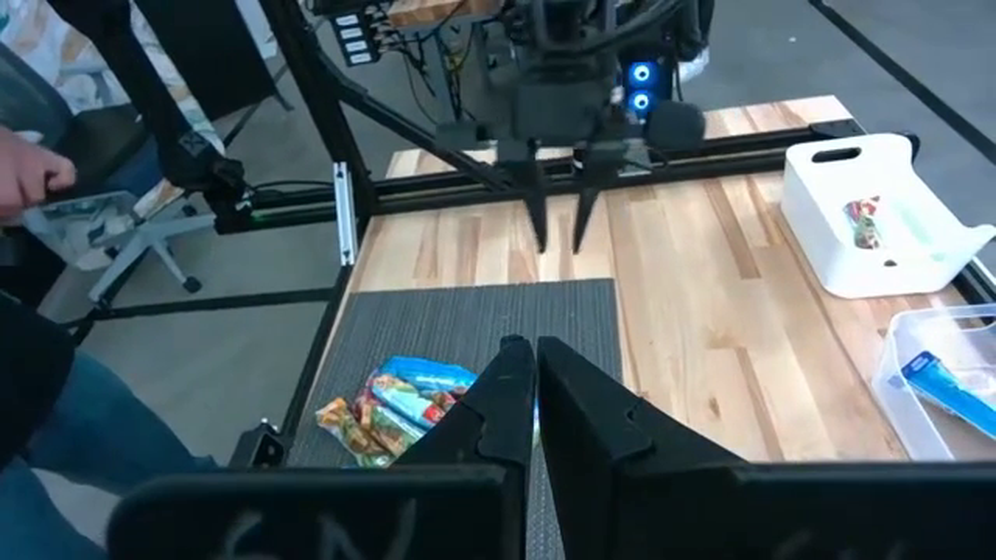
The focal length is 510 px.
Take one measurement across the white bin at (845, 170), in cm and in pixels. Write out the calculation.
Real size ≈ 22.3 cm
Edge pixels: (797, 145), (940, 288)
Size in the image = √((940 - 797)² + (288 - 145)²) = 202 px
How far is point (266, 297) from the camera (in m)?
2.027
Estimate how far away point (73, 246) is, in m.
2.318
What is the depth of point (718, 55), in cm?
275.5
